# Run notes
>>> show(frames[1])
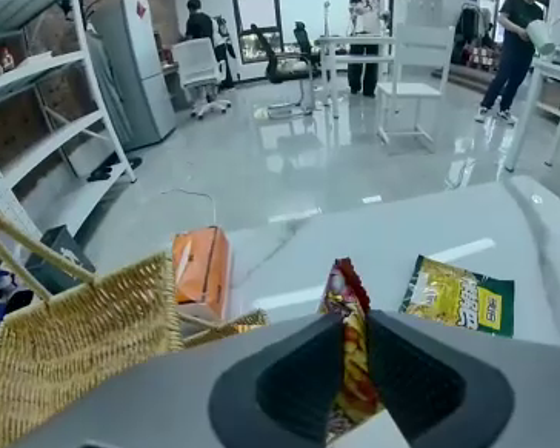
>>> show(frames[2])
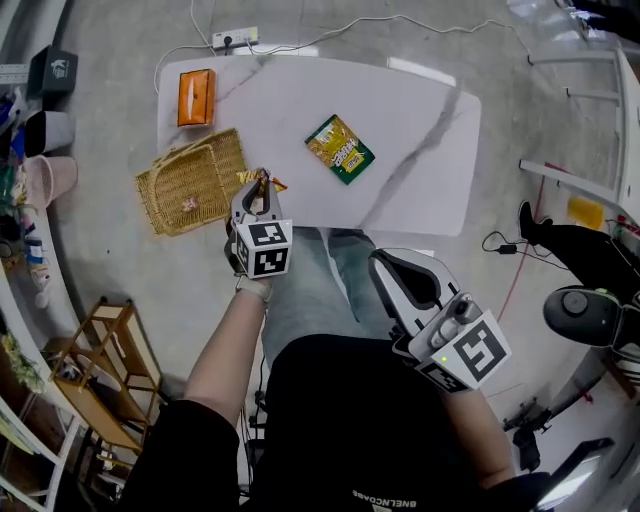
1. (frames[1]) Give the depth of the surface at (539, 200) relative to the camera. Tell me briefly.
The camera is 0.34 metres from the surface at (539, 200).
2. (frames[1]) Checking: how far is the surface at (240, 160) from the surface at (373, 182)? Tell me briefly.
Straight line: 0.98 metres.
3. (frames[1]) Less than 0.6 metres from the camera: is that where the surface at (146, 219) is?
no
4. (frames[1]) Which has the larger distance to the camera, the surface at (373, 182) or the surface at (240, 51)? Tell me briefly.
That would be the surface at (240, 51).
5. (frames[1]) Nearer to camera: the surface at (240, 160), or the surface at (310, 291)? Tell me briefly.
The nearer one is the surface at (310, 291).
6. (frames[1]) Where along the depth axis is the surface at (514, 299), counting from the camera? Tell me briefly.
Depth: 0.24 metres.
